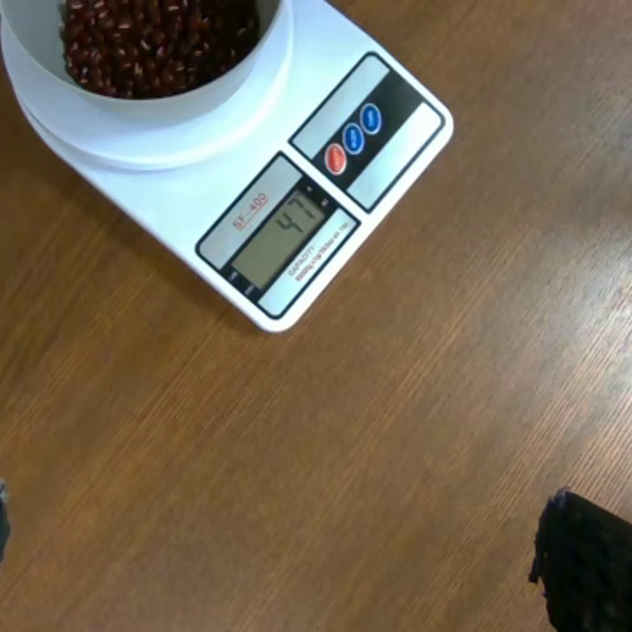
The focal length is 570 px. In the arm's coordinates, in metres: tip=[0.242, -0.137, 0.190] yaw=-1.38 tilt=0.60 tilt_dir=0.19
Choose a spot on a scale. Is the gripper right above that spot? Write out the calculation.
Scale: at (264, 183)
Going straight down, the gripper lands at: (277, 438)
Gap right in the picture ≈ -0.008 m
Gap up in the picture ≈ 0.127 m
Picture right, in the arm's axes = (cos(yaw), sin(yaw)) = (cos(-1.38), sin(-1.38)) = (0.190, -0.982)
Picture up, in the arm's axes = (-sin(yaw), cos(yaw)) = (0.982, 0.190)
Move = gap right × picture right + gap up × picture up = -0.008 × (0.190, -0.982) + 0.127 × (0.982, 0.190) = (0.123, 0.032) m
Target = tip + move = (0.242, -0.137) + (0.123, 0.032) = (0.365, -0.105) m
Length of the move = √(0.123² + 0.032²) = 0.127 m
Lined up (within 0.02 m)? 0.127 ≥ 0.02, so no
